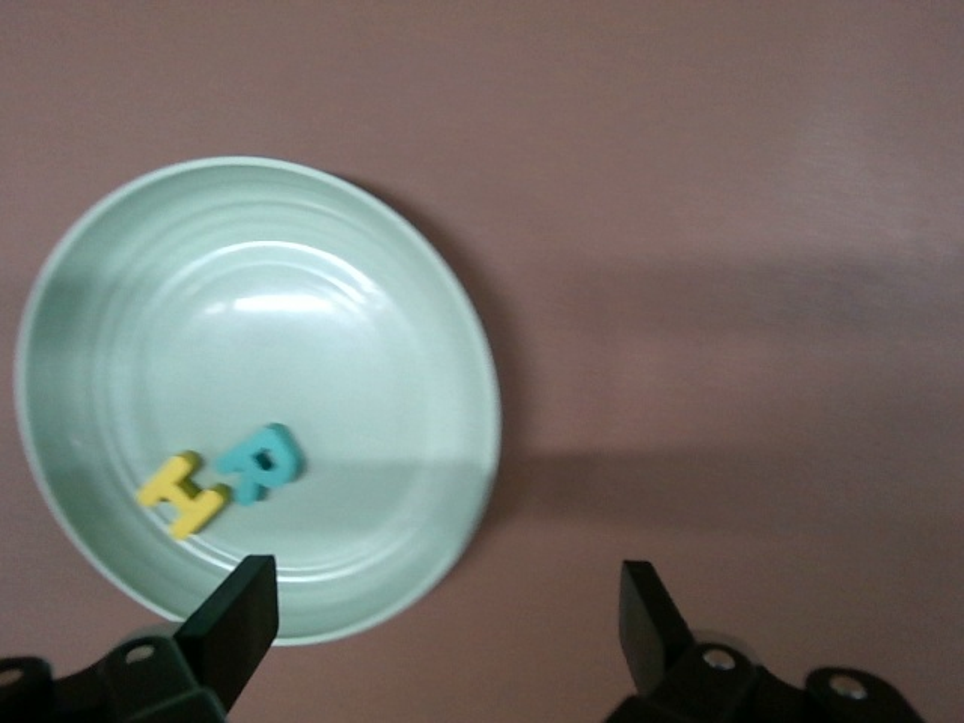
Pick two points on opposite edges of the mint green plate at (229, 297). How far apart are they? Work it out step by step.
Actual span ≈ 19.9 cm
Edge pixels: (19, 343), (497, 450)
Span in pixels = √((497 − 19)² + (450 − 343)²) = 490 px
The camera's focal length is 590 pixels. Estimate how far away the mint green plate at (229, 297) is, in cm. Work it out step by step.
Distance = focal length × actual span / span in pixels = 590 × 19.9 / 490 = 24.0 cm
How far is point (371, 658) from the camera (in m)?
0.273
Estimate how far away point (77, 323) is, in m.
0.245
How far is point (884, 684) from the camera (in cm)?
9.6
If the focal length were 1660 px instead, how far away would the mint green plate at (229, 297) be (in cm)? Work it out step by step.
Distance = focal length × actual span / span in pixels = 1660 × 19.9 / 490 = 67.4 cm
